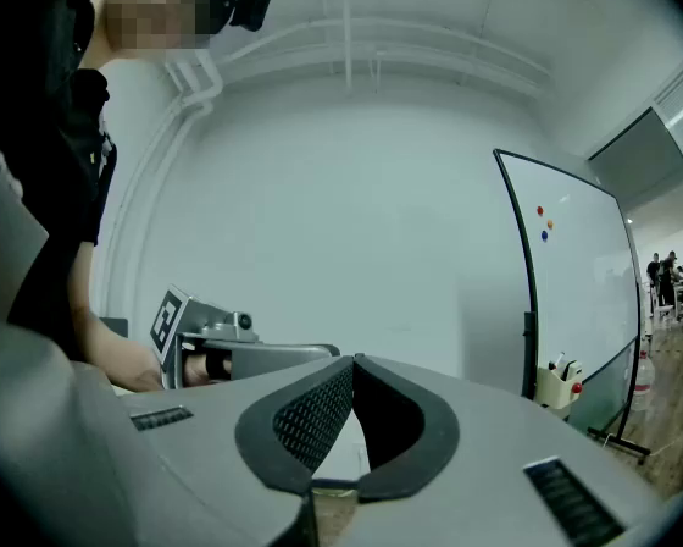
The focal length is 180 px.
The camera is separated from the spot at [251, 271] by 1.08 m.
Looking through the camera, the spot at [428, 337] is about 0.91 m away.
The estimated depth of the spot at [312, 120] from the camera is 1.24 m.
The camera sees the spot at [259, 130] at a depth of 1.29 m.
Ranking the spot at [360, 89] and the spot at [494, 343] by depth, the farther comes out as the spot at [360, 89].
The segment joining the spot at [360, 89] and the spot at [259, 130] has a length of 1.01 m.
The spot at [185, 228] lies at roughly 1.20 m from the camera.
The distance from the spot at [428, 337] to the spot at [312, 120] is 1.79 m.
